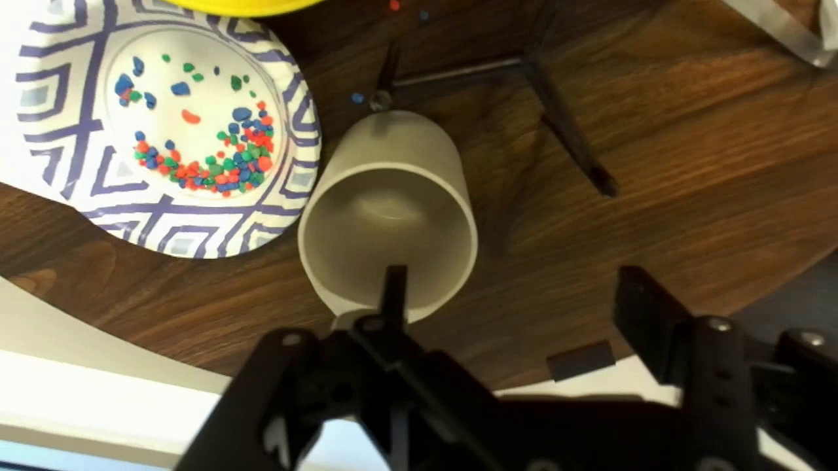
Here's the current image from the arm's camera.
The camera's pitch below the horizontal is 62°.
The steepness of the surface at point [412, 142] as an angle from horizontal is 89°.
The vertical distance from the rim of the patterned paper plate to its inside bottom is 34 millimetres.
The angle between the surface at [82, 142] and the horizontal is 66°.
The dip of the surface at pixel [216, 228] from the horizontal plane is 62°.
